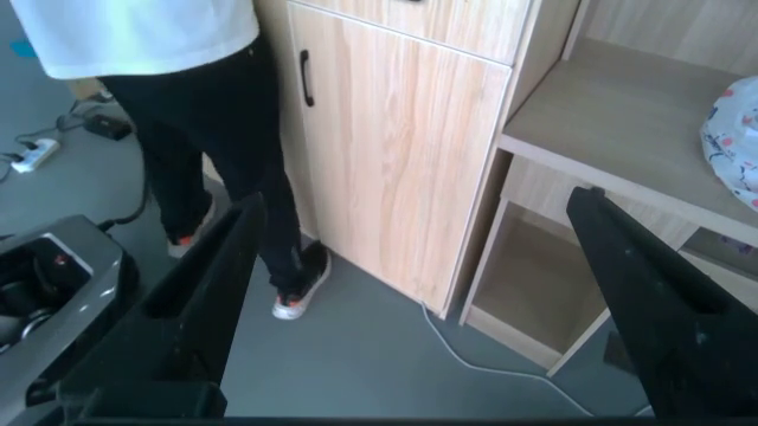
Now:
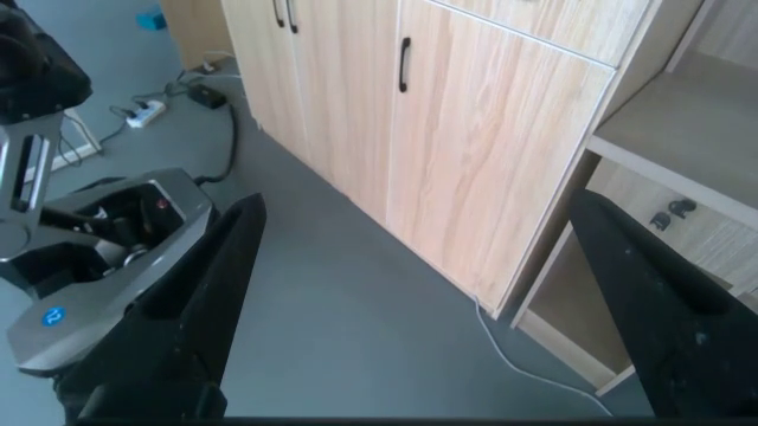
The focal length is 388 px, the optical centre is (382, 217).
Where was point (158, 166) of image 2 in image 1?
[53, 216]
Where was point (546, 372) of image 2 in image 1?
[499, 363]
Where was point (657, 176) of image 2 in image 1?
[567, 168]
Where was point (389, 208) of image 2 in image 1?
[321, 225]
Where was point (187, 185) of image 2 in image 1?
[91, 233]
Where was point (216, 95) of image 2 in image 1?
[117, 124]
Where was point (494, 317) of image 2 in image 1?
[442, 318]
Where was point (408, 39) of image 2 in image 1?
[305, 52]
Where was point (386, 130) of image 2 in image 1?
[302, 147]
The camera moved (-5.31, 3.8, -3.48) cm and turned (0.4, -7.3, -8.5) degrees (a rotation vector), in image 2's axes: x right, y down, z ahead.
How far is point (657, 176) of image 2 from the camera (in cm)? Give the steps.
In image 1: (567, 168)
Lens distortion: small
Without the rotation = (567, 168) rotated by (-0.4, 7.3, 8.5) degrees = (637, 201)
Parallax in y = 201 - 176 = 25 px
Pixels from centre = 201 - 217 = -16 px
Depth = (focal length · move down - pixels from centre · move ahead) / parallax = (388 · 3.8 - (-16) · (-3.48)) / 25 = (1474.4 - 55.68) / 25 = 1418.72 / 25 = 56.7 cm
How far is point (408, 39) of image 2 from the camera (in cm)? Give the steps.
In image 1: (305, 52)
Lens distortion: small
Without the rotation = (305, 52) rotated by (-0.4, 7.3, 8.5) degrees = (380, 52)
Parallax in x = 380 - 408 = -28 px
Pixels from centre = 380 - 382 = -2 px
Depth = (focal length · move right - pixels from centre · move ahead) / parallax = (388 · (-5.31) - (-2) · (-3.48)) / (-28) = (-2060.28 - 6.96) / (-28) = -2067.24 / (-28) = 73.8 cm
